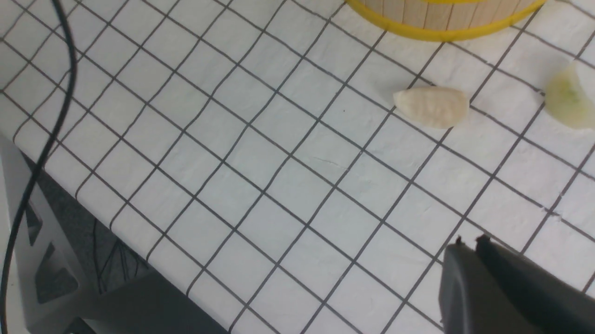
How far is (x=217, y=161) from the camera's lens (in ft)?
1.254

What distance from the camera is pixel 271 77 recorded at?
0.392 metres

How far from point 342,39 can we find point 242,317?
0.851 feet

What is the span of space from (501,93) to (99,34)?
0.396m

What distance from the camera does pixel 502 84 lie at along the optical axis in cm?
35.0

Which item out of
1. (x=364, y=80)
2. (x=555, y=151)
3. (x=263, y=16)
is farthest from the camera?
(x=263, y=16)

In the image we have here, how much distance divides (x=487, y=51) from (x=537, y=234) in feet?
0.511

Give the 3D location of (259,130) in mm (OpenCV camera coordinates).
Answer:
(-42, -40, 381)

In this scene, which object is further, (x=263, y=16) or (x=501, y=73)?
(x=263, y=16)

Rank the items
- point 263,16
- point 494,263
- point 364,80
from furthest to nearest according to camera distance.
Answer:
point 263,16, point 364,80, point 494,263

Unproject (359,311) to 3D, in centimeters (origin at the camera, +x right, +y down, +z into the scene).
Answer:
(4.1, 10.7, 32.9)

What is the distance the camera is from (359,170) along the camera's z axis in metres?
0.356

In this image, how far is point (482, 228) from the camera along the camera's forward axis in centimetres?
32.7

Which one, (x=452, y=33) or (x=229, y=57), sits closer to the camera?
(x=452, y=33)

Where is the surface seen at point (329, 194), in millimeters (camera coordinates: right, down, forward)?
(19, 17, 355)

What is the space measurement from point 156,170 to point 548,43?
35.8 centimetres

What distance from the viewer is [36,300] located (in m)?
0.522

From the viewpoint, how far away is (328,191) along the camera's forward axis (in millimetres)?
356

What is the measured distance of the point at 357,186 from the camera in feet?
1.156

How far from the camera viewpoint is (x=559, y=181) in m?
0.325

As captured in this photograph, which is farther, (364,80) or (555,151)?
(364,80)

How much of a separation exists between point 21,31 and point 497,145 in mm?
503

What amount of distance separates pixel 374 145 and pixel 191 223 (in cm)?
17.4
